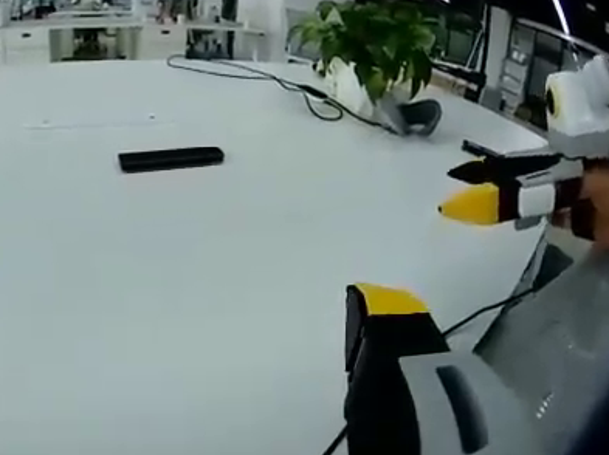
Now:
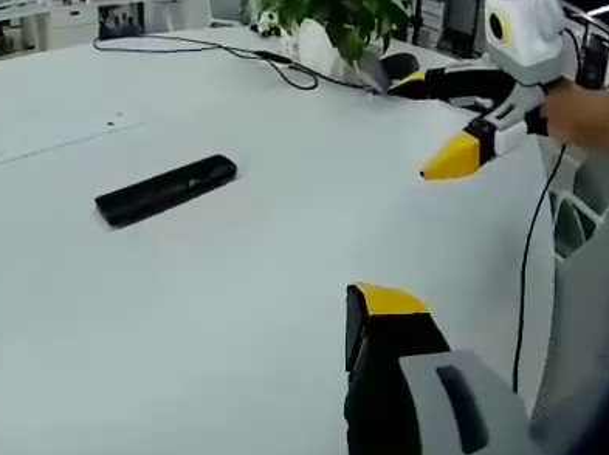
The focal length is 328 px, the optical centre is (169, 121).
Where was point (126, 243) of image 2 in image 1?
[126, 182]
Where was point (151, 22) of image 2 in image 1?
[238, 51]
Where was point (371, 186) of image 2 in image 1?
[331, 193]
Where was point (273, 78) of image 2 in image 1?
[301, 106]
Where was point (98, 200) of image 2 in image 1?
[120, 155]
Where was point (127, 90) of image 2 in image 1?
[177, 98]
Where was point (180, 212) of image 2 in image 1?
[171, 174]
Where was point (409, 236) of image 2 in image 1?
[343, 233]
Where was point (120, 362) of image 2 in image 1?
[88, 235]
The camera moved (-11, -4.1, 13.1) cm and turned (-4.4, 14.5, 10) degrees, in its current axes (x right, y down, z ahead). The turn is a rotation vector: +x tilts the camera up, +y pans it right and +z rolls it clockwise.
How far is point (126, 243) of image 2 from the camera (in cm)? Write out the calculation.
Match in image 1: (126, 182)
Lens distortion: too large to triangulate
Estimated depth ≈ 26.6 cm
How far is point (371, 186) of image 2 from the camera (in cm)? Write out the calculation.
Match in image 1: (331, 193)
Lens distortion: too large to triangulate
Estimated depth ≈ 32.6 cm
